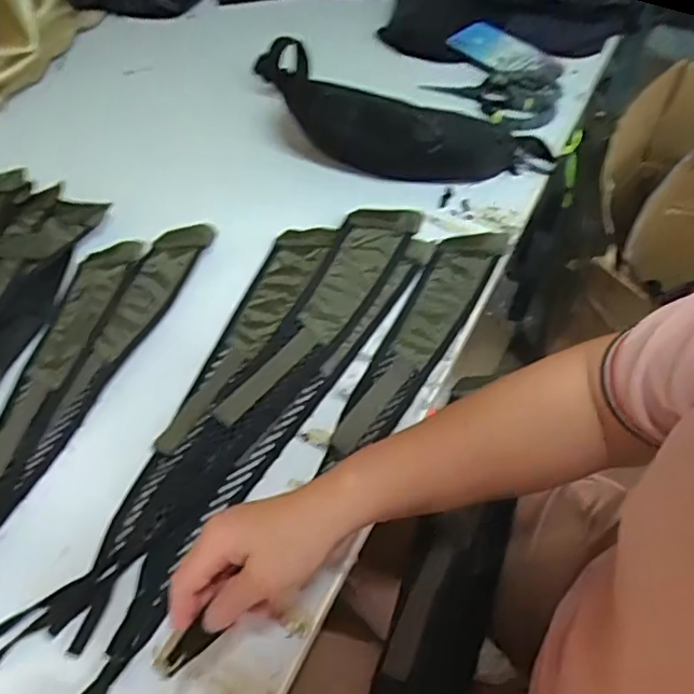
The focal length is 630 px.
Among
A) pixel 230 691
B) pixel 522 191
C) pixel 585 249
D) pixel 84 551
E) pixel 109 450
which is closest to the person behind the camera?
pixel 230 691

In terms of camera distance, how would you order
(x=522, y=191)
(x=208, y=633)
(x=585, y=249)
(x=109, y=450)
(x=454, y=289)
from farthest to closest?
(x=585, y=249) > (x=522, y=191) > (x=454, y=289) > (x=109, y=450) > (x=208, y=633)

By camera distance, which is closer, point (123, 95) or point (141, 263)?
point (141, 263)

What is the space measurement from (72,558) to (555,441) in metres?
0.379

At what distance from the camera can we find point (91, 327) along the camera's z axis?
62.2 cm

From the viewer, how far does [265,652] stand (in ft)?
1.513

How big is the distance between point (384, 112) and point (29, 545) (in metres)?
0.596

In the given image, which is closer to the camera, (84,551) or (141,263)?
(84,551)

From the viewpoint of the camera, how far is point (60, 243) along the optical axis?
2.230ft

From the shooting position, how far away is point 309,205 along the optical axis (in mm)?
845

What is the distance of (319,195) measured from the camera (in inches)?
32.06

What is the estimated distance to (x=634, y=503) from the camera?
341 mm

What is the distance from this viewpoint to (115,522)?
500 mm

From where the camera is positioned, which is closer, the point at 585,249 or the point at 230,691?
the point at 230,691

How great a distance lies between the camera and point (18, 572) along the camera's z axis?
0.496 meters

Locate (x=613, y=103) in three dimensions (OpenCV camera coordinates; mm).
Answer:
(603, -549, 1419)

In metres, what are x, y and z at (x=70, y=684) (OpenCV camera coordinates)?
(-0.197, 0.241, 0.448)

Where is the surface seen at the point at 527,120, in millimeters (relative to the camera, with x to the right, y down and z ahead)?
(228, -287, 794)

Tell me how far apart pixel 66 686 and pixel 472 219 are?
1.907ft

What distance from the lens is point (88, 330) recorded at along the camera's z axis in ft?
2.033

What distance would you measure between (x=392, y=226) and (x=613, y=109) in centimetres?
103.3

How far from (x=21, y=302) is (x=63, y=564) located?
286 millimetres

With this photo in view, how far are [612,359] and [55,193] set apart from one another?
62.2 cm
